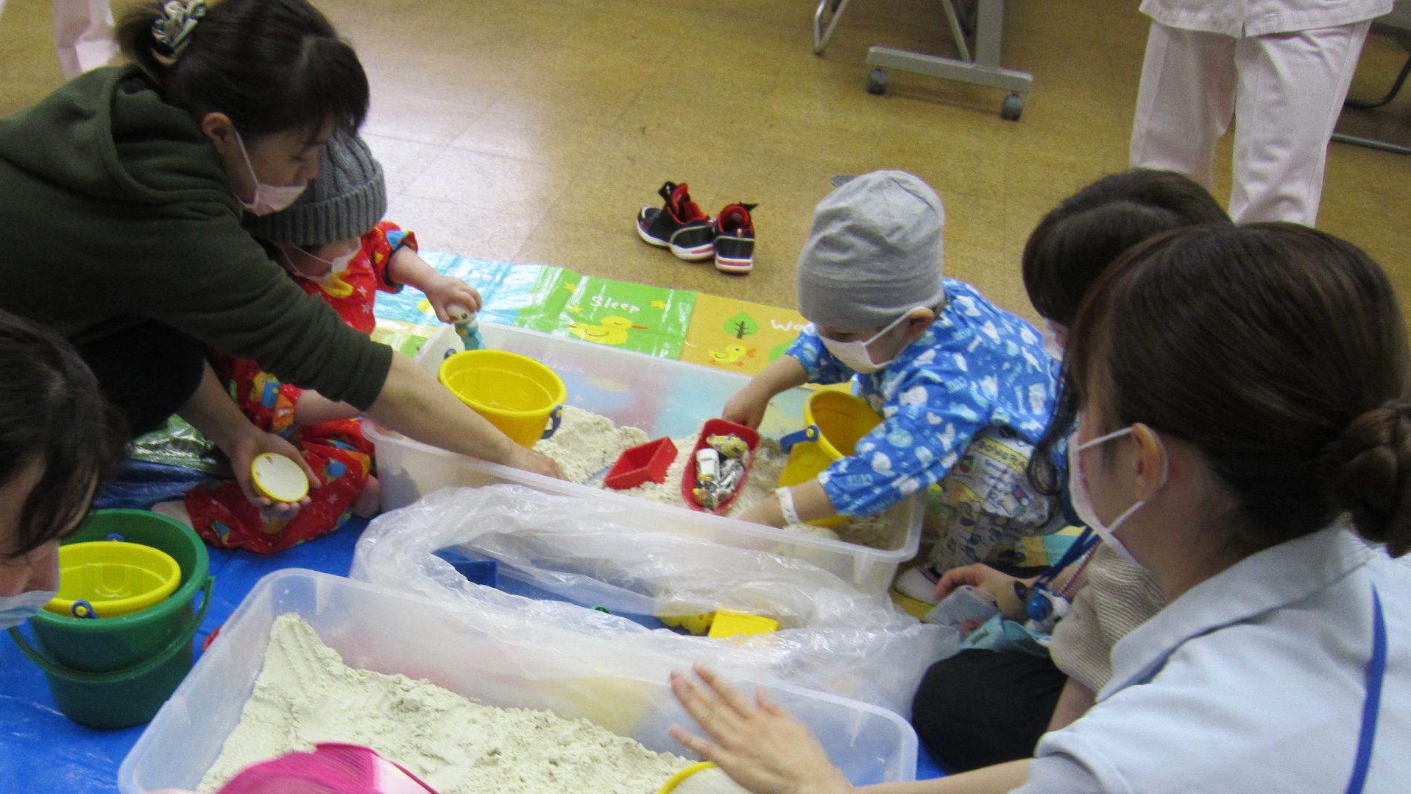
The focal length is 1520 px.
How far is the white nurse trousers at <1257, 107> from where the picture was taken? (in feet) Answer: 7.9
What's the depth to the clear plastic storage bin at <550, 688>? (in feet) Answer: 5.6
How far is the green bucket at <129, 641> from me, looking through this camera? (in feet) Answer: 5.3
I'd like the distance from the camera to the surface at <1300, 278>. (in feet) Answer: 3.3
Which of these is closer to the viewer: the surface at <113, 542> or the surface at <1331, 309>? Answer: surface at <1331, 309>
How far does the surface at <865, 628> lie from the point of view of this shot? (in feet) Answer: 5.8
